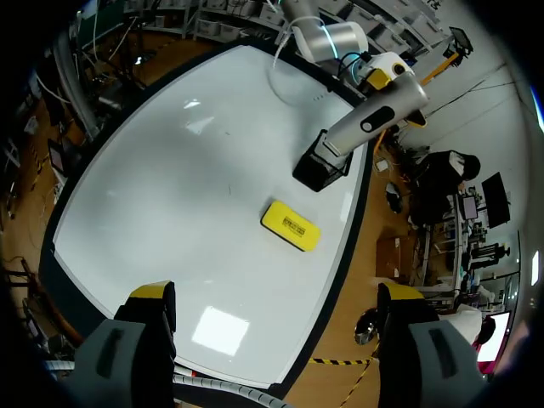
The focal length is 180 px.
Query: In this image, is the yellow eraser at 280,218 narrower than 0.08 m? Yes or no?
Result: Yes.
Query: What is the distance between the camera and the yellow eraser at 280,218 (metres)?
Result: Judging by eye, the yellow eraser at 280,218 is 0.317 m from the camera.
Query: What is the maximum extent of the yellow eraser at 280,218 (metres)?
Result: Tip to tip, the yellow eraser at 280,218 measures about 0.111 m.
